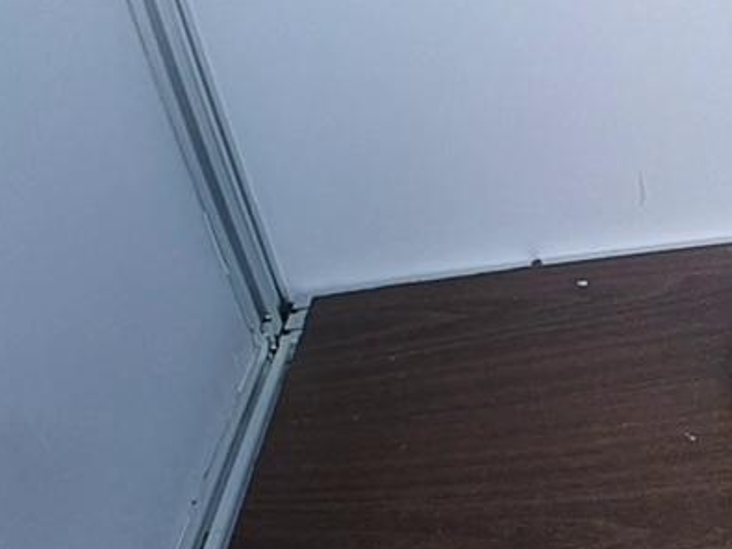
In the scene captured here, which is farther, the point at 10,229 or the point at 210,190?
the point at 210,190

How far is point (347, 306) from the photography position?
45.9 centimetres

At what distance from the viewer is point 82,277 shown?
0.954 ft

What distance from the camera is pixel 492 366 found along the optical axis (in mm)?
360

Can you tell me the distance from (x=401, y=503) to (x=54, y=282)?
7.75 inches

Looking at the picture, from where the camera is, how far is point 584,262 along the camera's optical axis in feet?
1.431

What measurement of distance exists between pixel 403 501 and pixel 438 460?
30 mm

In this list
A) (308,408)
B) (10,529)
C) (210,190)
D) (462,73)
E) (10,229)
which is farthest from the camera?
(210,190)

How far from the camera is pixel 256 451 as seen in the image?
34.7cm

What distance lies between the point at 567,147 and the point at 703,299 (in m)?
0.146

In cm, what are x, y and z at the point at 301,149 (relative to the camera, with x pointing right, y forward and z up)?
(-4.8, 45.8, 9.3)

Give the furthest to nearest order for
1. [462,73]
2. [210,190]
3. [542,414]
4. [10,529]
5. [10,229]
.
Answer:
[210,190], [462,73], [542,414], [10,229], [10,529]

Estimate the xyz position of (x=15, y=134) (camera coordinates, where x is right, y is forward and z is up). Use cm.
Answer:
(-16.4, 25.8, 6.9)

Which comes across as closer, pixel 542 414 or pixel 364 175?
pixel 542 414

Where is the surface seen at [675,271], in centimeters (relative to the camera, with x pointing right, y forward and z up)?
(21.6, 40.0, 0.6)

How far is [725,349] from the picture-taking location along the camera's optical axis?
318mm

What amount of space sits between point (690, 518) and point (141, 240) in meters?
0.323

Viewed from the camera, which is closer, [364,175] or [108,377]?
[108,377]

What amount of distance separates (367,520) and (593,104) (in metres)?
0.317

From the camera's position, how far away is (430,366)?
37.4cm

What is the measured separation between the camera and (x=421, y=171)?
455 millimetres

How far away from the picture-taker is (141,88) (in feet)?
1.249

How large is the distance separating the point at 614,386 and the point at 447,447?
0.323ft
